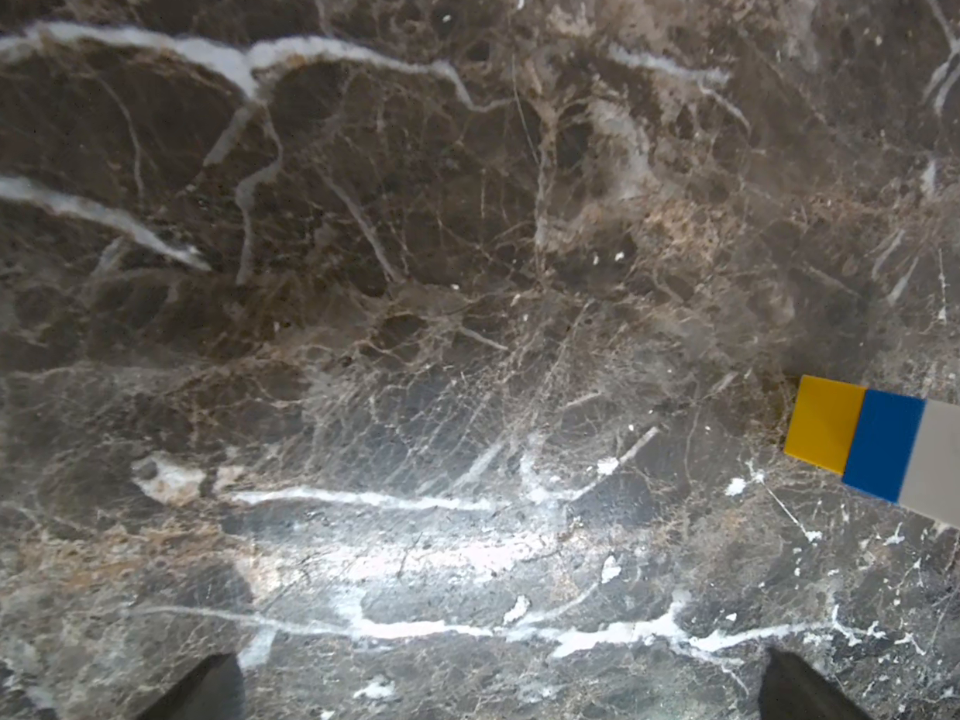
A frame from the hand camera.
Find how much the blue block at (891, 414) is above or below the end effector axis, per the wrist camera.
up: 0.6 centimeters
Could you estimate how far the blue block at (891, 414) is from the camera?
16.8 centimeters
Is the gripper more to the left than the blue block at (891, 414) is? (Y/N)
Y
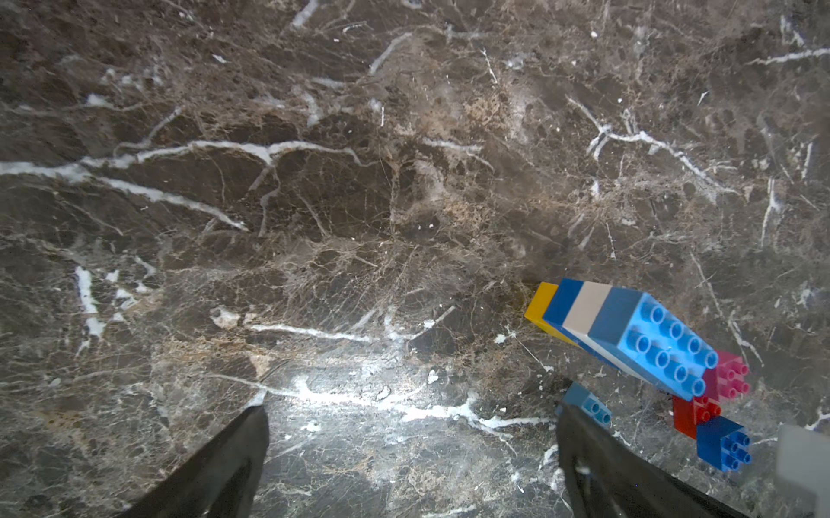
Find how much the blue block at (724, 439) is above or below the end effector axis, per the wrist camera.
down: 16.6 centimeters
Could you estimate how far the blue block at (724, 439) is from the camera?
26.1 centimeters
Is the gripper more to the left than the blue block at (724, 439) is? (Y/N)
Y
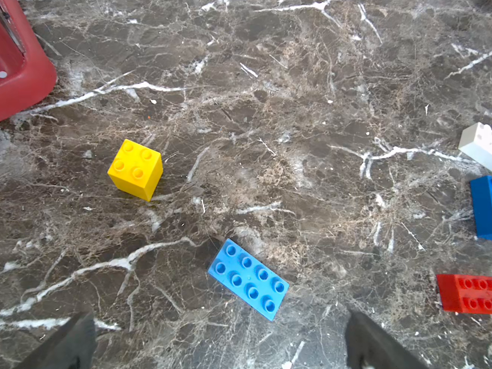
Find how much the yellow brick at (136, 168) is above or below the end effector axis, per the wrist camera.
up: 0.8 centimeters
Could you estimate how far the yellow brick at (136, 168) is from the camera?
19.9 centimeters
Is the gripper more to the left than the small blue brick at (239, 272) is? (Y/N)
Y
